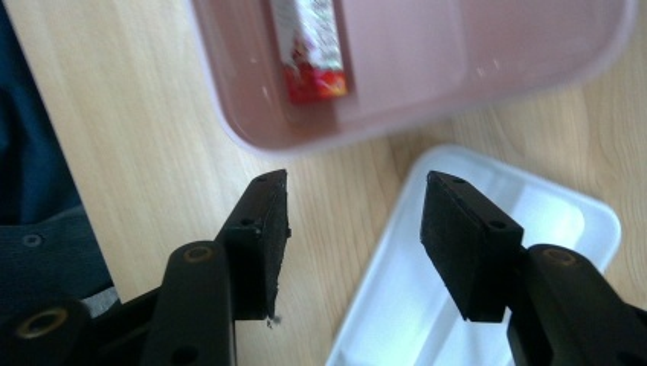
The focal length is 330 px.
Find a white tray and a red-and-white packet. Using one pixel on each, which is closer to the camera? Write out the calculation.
White tray: pixel (536, 206), depth ≈ 26.4 cm
Red-and-white packet: pixel (312, 51), depth ≈ 21.8 cm
Depths: 21.8 < 26.4
Closer: red-and-white packet
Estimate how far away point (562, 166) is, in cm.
25.8
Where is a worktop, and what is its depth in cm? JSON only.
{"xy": [122, 128], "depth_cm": 25.8}
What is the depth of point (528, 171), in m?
0.259
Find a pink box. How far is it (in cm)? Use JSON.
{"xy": [428, 84], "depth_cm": 24.8}
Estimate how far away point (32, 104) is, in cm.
25.6
